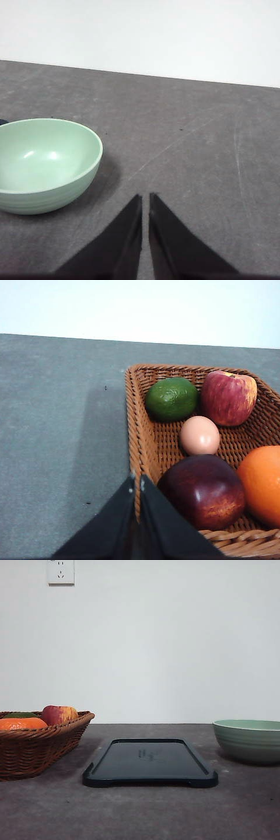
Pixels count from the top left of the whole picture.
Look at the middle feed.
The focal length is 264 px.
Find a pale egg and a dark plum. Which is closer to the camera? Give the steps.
Pale egg: at (201, 435), depth ≈ 28.4 cm
Dark plum: at (203, 492), depth ≈ 19.3 cm
Compare the depths: 19.3 < 28.4
Answer: dark plum
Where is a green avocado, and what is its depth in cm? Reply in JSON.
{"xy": [171, 399], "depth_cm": 33.7}
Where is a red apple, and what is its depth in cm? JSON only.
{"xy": [229, 396], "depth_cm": 33.0}
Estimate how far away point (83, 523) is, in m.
0.237
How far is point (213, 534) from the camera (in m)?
0.164
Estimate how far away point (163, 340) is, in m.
0.722
